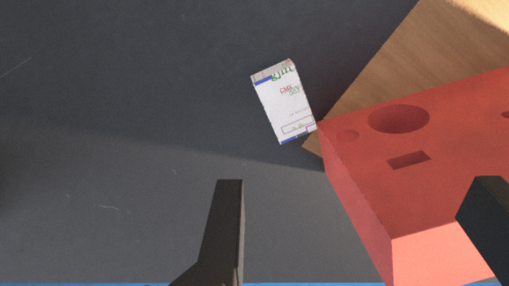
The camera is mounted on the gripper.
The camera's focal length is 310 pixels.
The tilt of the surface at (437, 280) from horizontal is 0 deg.
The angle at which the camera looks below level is 59 deg.
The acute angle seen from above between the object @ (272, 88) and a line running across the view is 67 deg.
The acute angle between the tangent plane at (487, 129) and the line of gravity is 0 deg.
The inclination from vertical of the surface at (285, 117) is 90 deg.
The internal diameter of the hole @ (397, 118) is 2 inches.
